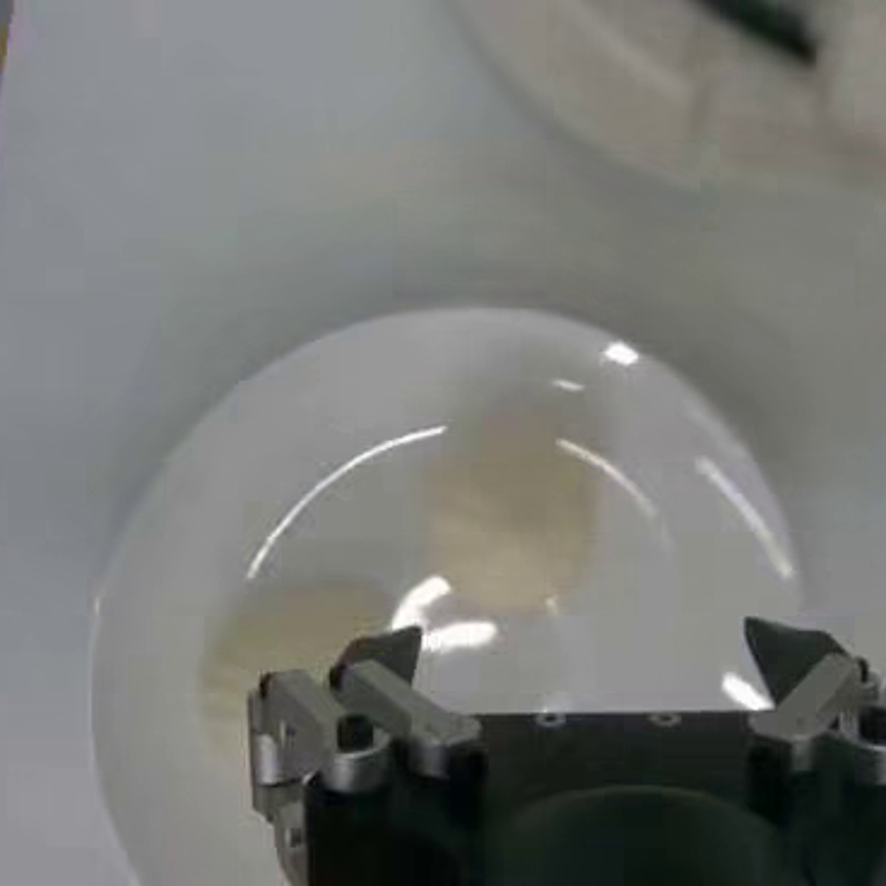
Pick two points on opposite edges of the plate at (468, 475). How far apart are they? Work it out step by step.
Real size: about 29.2 cm
Opposite edges: (93, 686), (744, 447)
Apparent size = sqrt((744 - 93)^2 + (686 - 447)^2) = 693 px
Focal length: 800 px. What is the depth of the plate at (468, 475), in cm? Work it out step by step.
Distance from the camera = focal length * real size / apparent size = 800 * 29.2 / 693 = 33.7 cm
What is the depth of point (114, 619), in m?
0.315
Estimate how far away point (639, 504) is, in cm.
37.7
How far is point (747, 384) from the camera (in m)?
0.396
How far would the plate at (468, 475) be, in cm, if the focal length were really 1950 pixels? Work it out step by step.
Distance from the camera = focal length * real size / apparent size = 1950 * 29.2 / 693 = 82.2 cm
